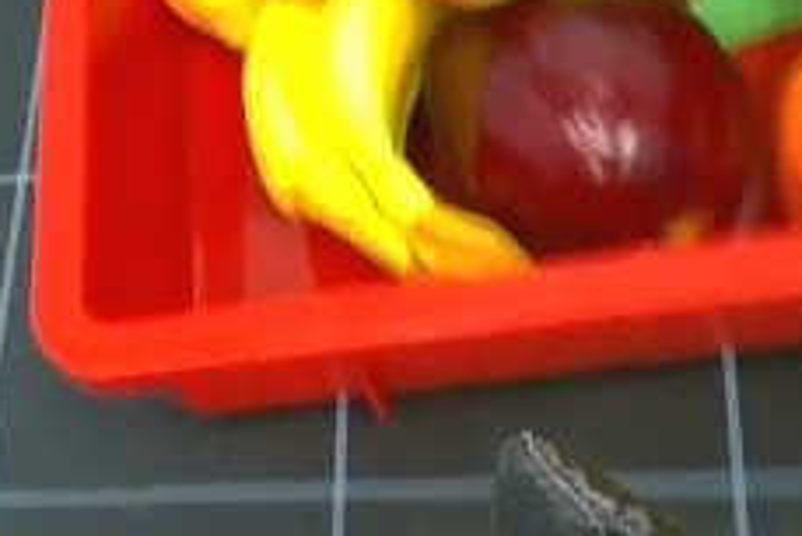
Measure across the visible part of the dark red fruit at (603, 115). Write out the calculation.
Actual size ≈ 8.1 cm
Endpoints: (422, 146), (747, 92)
Size in the image = √((747 - 422)² + (146 - 92)²) = 329 px
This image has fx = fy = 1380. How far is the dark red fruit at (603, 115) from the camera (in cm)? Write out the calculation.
Depth = focal length × actual size / size in the image = 1380 × 8.1 / 329 = 34.0 cm
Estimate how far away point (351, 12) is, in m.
0.350
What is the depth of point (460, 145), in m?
0.345
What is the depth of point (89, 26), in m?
0.367
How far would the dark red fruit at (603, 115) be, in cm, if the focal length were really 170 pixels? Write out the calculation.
Depth = focal length × actual size / size in the image = 170 × 8.1 / 329 = 4.2 cm
